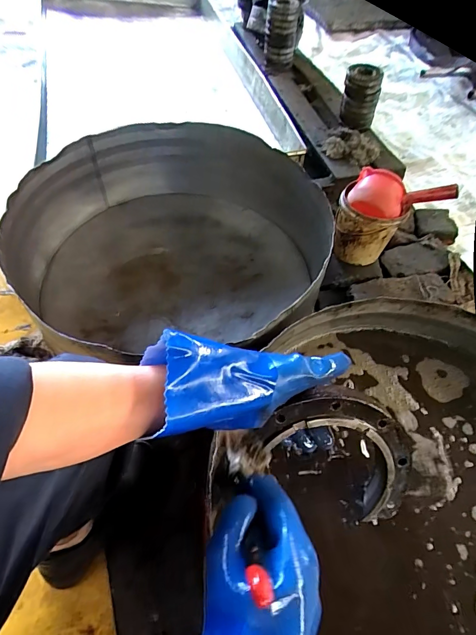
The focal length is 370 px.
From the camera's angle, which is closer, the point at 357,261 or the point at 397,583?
the point at 397,583

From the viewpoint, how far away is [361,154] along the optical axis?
1179mm

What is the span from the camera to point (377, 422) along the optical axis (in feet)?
1.423

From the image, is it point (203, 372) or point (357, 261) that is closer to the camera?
point (203, 372)

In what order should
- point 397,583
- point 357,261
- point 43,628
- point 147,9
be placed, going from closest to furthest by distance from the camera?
point 397,583 → point 43,628 → point 357,261 → point 147,9

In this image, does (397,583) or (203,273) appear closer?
(397,583)

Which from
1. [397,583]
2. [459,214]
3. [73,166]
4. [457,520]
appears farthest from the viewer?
[459,214]

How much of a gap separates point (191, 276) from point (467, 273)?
826 millimetres

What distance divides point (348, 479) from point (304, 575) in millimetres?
230

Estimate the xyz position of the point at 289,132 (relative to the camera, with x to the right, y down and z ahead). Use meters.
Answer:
(0.154, -0.557, 1.126)

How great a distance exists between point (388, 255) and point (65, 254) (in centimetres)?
86.4

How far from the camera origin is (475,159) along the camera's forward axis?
1458 millimetres

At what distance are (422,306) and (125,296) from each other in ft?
1.850

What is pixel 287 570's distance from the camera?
0.288 meters

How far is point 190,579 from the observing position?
2.236ft

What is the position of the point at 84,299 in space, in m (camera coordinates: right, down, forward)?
(-0.316, -0.037, 0.769)

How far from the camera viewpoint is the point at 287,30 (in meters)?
1.454

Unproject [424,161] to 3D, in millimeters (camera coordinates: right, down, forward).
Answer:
(698, -582, 1400)

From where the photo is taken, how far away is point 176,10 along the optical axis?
1.623 m

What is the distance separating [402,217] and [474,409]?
0.534m

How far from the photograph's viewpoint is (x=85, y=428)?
30.8 cm

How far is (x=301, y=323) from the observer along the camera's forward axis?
0.569 meters

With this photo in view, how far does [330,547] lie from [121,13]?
2.002 metres
